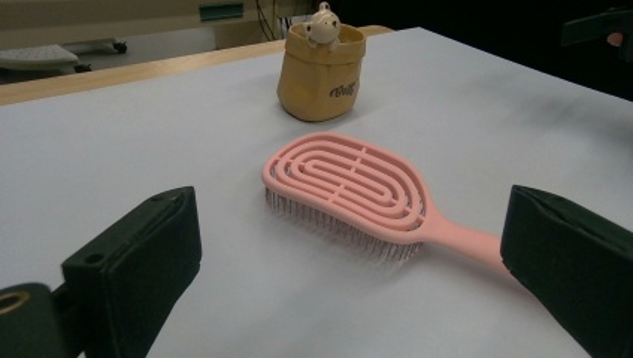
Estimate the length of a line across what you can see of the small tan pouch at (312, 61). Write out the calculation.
Actual size ≈ 7.5 cm
Edges: (284, 56), (361, 70)
Size in the image = √((361 − 284)² + (70 − 56)²) = 78 px
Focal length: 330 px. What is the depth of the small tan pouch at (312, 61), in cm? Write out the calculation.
Depth = focal length × actual size / size in the image = 330 × 7.5 / 78 = 31.7 cm
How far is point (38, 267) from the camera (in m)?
0.18
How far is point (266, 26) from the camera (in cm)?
158.3
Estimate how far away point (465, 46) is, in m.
0.60
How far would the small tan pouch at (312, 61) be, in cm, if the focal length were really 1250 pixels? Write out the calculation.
Depth = focal length × actual size / size in the image = 1250 × 7.5 / 78 = 120.2 cm
